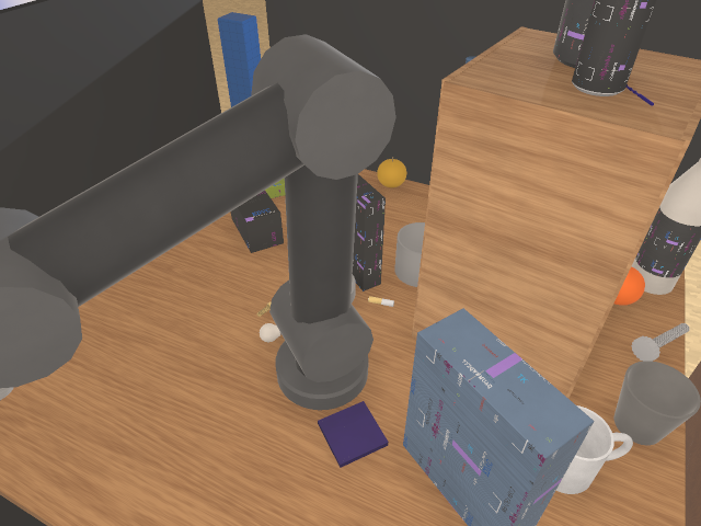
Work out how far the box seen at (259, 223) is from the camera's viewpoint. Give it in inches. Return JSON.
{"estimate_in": 37.7}
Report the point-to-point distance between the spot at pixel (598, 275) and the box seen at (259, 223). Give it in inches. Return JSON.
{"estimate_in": 23.5}
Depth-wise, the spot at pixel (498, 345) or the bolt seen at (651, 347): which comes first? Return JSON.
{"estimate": "spot at pixel (498, 345)"}
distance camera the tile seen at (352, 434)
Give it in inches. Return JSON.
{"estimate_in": 27.1}
